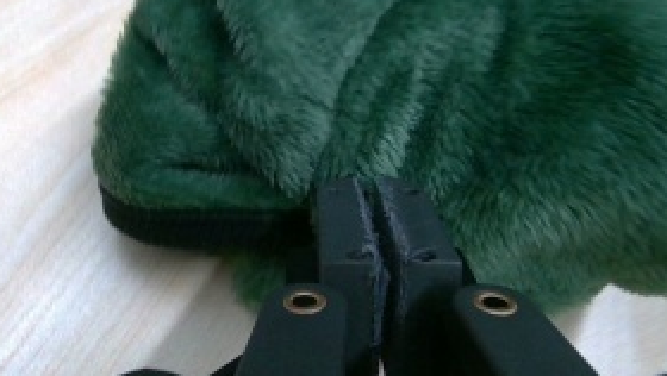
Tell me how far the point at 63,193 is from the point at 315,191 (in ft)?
0.24

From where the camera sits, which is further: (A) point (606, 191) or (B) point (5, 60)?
(B) point (5, 60)

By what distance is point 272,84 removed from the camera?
112mm

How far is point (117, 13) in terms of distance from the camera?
0.17 meters

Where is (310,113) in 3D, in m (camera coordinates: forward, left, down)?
(0.114, 0.005, -0.017)

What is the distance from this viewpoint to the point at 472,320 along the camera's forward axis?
0.222 feet

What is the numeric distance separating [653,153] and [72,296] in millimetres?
128

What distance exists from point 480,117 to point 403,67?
0.066ft

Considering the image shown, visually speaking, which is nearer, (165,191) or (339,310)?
(339,310)

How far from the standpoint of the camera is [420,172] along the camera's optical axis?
114 mm

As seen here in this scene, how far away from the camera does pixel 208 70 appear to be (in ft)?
0.38

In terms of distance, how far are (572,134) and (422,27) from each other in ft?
0.13

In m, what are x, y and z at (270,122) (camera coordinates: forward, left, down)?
(0.112, 0.014, -0.014)

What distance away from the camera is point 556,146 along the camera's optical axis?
0.349ft

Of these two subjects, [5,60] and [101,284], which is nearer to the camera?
[101,284]

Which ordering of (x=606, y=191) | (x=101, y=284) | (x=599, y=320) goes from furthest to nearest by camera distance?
(x=599, y=320), (x=101, y=284), (x=606, y=191)

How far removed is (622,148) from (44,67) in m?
0.15

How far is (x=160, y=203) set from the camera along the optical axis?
11.6 centimetres

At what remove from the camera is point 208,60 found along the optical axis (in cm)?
11.6

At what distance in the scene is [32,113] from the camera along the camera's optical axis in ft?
0.47

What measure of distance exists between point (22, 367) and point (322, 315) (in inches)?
3.26

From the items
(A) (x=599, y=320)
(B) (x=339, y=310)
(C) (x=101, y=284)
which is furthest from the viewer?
(A) (x=599, y=320)

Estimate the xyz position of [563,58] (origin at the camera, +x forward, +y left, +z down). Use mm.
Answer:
(109, -48, -27)
